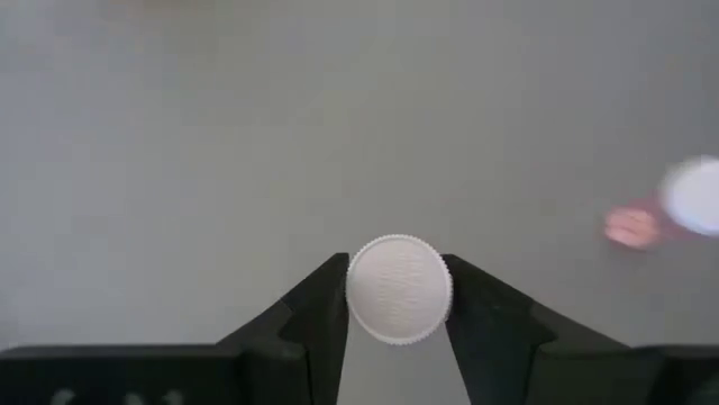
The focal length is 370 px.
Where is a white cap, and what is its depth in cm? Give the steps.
Location: (399, 288)
Opposite edges: (399, 234), (399, 344)
Size in the image = 344 − 234 = 110 px
True size ≈ 2.6 cm
Depth = focal length × true size / size in the image = 370 × 2.6 / 110 = 8.7 cm
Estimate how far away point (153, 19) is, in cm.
26.1
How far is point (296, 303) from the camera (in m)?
0.073
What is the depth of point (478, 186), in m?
0.197
